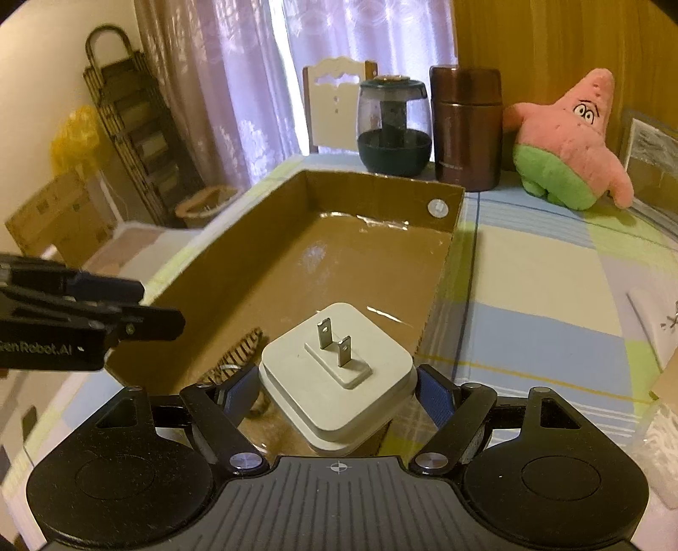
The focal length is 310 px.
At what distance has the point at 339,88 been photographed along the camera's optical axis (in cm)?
103.1

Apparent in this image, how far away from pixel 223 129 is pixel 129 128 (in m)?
0.64

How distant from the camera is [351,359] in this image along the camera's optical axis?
123 mm

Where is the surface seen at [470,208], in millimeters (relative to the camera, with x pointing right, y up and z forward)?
(184, 118, 404)

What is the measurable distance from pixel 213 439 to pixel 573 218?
49.3cm

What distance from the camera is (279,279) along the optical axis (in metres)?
0.34

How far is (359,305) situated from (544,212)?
31.7 cm

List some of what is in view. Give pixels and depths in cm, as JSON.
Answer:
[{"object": "white plug adapter", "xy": [334, 372], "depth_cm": 11.8}]

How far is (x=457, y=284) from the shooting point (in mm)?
304

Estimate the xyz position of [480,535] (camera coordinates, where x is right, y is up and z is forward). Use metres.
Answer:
(0.023, -0.039, 0.036)

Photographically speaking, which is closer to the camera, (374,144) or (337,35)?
(374,144)

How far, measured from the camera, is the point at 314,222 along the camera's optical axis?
414mm

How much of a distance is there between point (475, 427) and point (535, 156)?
0.44 metres

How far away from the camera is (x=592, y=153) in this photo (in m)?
0.29

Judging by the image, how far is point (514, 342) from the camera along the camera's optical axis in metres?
0.24

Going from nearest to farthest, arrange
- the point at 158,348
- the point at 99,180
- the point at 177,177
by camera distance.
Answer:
the point at 158,348, the point at 99,180, the point at 177,177

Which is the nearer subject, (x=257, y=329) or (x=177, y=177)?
(x=257, y=329)

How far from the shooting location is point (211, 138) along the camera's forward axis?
166.8cm
